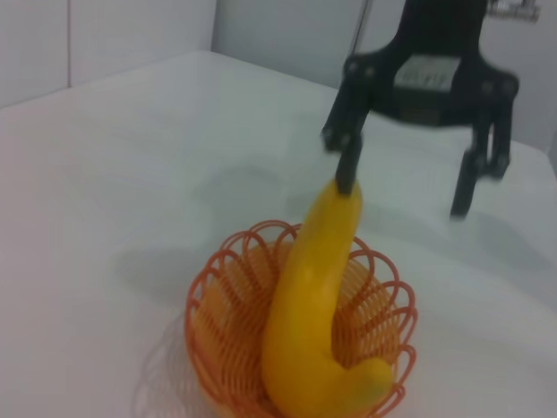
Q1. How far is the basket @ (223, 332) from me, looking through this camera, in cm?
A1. ~31.0 cm

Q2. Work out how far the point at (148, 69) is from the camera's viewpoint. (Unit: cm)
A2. ~78.1 cm

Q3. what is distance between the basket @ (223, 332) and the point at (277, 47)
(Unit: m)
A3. ~0.717 m

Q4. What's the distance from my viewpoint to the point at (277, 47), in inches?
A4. ~36.9 in

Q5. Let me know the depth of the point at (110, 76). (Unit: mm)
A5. ~717 mm

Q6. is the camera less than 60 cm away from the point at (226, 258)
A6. yes

